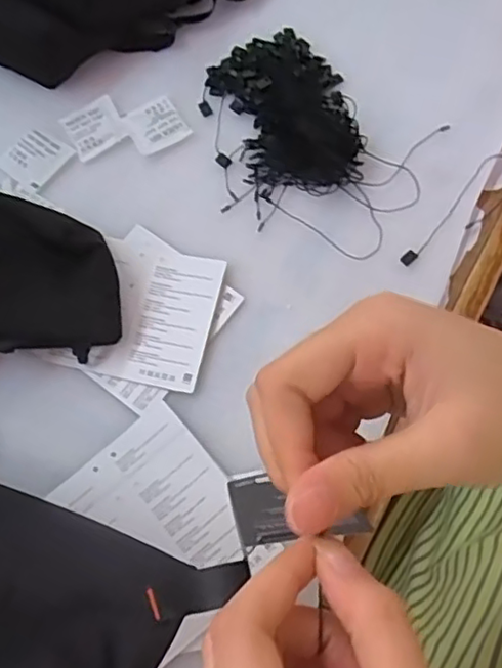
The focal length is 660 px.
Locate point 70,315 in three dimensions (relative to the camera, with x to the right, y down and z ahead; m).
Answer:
(-0.108, -0.011, 0.390)

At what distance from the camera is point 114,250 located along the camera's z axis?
431 millimetres

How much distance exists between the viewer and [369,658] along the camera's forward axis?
0.581ft

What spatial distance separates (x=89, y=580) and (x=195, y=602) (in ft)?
0.163

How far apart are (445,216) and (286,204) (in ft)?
0.340

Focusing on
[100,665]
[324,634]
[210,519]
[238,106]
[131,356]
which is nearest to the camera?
[324,634]

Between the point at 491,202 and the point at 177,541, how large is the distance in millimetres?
299

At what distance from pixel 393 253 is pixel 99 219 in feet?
0.636

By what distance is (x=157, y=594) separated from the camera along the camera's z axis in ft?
0.848

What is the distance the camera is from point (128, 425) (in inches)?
15.44

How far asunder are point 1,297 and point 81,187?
0.105 meters

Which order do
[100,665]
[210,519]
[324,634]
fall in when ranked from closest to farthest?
[324,634]
[100,665]
[210,519]

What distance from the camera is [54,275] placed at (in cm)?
38.9

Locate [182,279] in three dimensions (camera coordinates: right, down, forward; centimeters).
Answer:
(-4.4, -3.5, 42.3)

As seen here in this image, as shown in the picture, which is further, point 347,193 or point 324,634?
point 347,193

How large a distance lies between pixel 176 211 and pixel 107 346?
4.08 inches

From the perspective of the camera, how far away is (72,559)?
0.895 feet

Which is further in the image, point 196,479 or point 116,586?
point 196,479

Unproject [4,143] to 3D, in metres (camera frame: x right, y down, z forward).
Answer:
(-0.171, -0.132, 0.457)

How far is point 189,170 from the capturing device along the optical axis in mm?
450

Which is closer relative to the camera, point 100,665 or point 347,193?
point 100,665

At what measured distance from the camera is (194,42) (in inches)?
19.15

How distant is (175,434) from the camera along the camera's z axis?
1.259 ft
